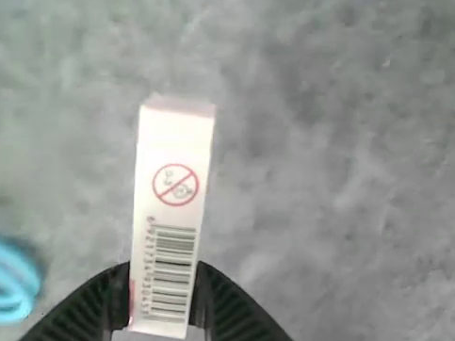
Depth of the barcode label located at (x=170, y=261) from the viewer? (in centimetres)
11.2 centimetres

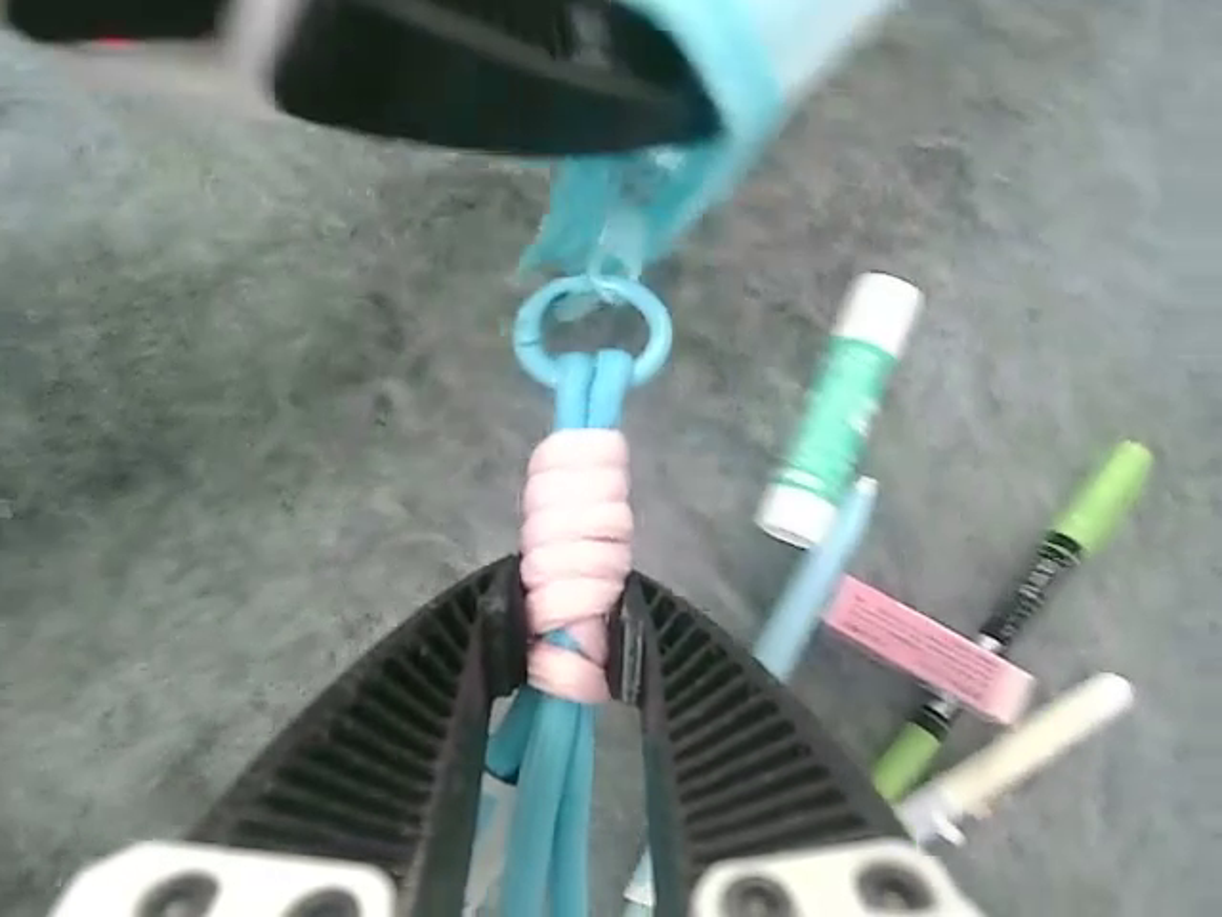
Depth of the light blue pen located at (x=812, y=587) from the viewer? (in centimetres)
24.4 centimetres

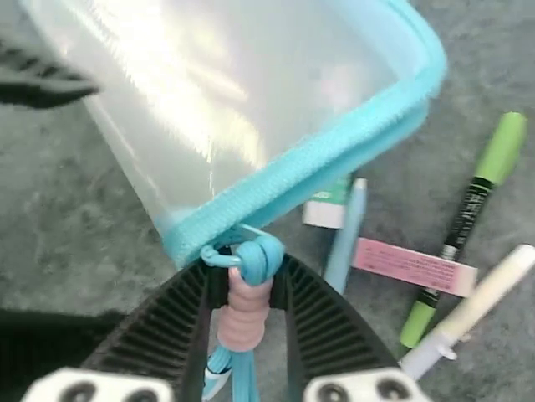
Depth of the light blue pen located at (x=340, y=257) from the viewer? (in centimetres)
19.5 centimetres

